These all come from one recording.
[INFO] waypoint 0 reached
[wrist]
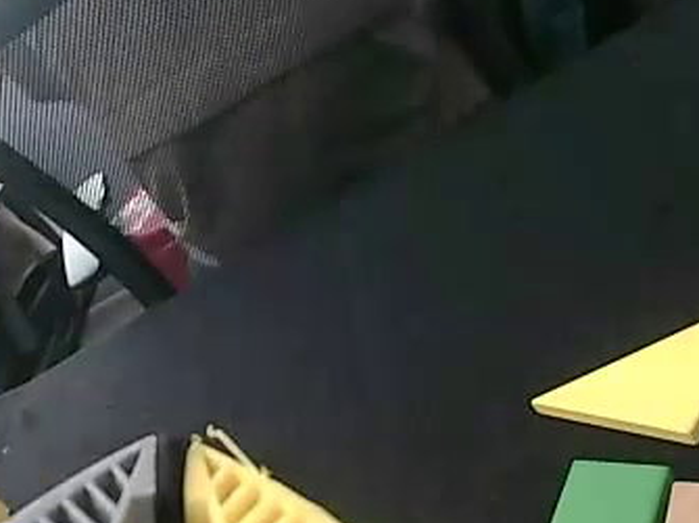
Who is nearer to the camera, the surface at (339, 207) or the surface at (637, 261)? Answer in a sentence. Checking the surface at (339, 207) against the surface at (637, 261), the one with less depth is the surface at (637, 261).
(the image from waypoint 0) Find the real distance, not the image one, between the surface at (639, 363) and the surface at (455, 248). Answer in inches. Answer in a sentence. The actual distance between the surface at (639, 363) and the surface at (455, 248) is close to 6.1 inches.
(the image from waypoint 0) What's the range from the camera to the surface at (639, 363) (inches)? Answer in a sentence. Along the camera's viewing axis, the surface at (639, 363) is 16.1 inches out.
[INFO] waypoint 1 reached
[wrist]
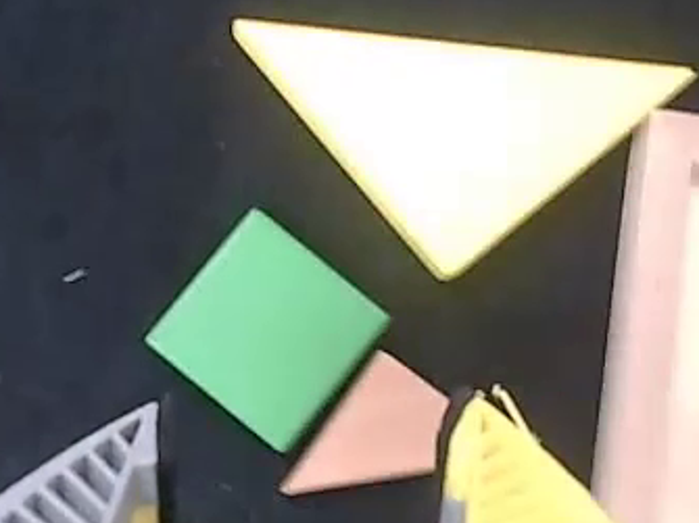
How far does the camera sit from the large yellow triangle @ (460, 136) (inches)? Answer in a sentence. The depth of the large yellow triangle @ (460, 136) is 7.8 inches.
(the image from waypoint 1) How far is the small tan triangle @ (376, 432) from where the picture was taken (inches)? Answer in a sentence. The camera depth at the small tan triangle @ (376, 432) is 7.5 inches.
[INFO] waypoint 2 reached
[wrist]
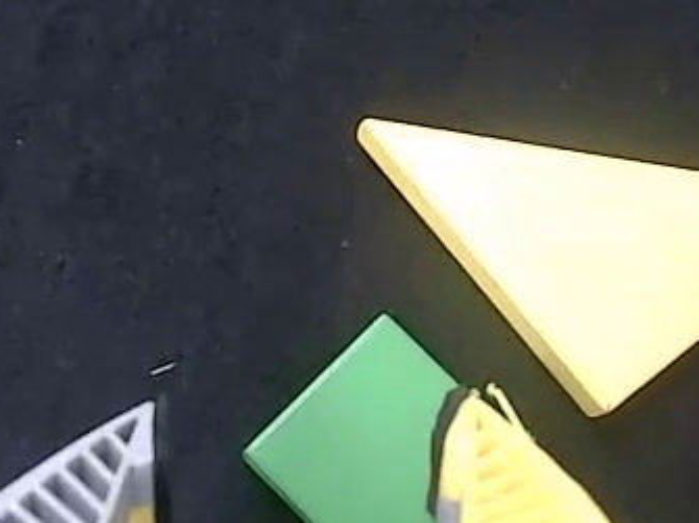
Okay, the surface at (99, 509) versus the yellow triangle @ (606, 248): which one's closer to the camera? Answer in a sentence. Checking the surface at (99, 509) against the yellow triangle @ (606, 248), the one with less depth is the surface at (99, 509).
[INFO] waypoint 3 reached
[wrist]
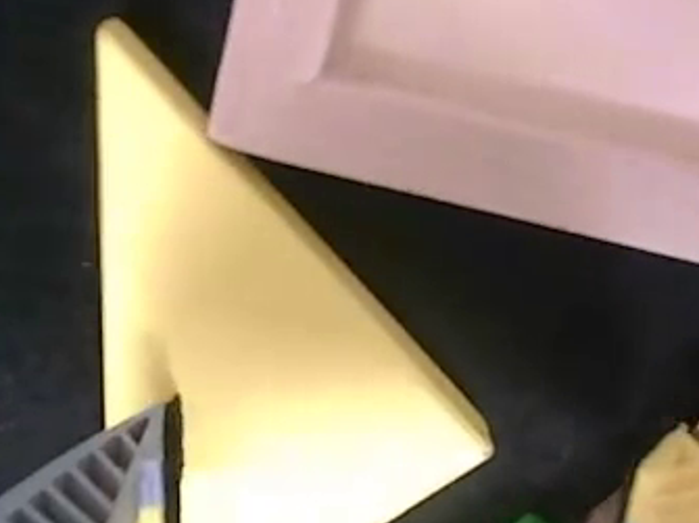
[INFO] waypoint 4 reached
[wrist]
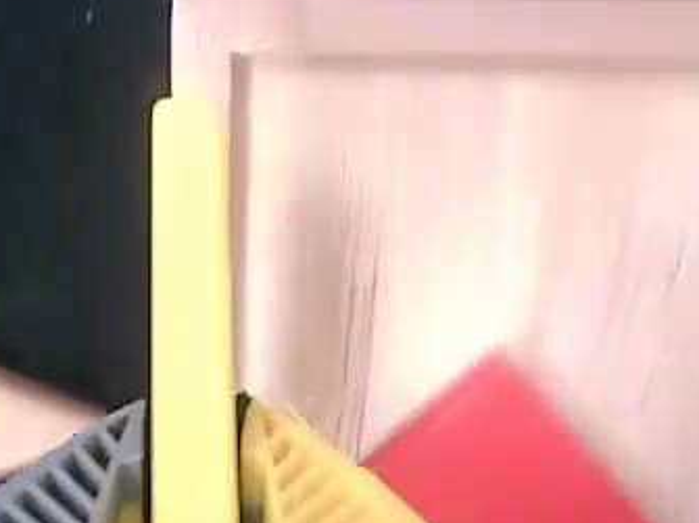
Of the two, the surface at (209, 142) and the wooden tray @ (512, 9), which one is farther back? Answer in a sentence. For the surface at (209, 142) versus the wooden tray @ (512, 9), the deeper object is the wooden tray @ (512, 9).
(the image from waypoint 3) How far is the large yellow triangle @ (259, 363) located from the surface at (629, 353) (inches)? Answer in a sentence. Measured point to point, the large yellow triangle @ (259, 363) and the surface at (629, 353) are 1.9 inches apart.
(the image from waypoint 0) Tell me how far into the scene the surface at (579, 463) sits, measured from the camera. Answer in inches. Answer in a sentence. The camera is separated from the surface at (579, 463) by 15.2 inches.
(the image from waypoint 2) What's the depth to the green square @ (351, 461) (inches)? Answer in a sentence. Measured from the camera, the green square @ (351, 461) is 6.3 inches away.
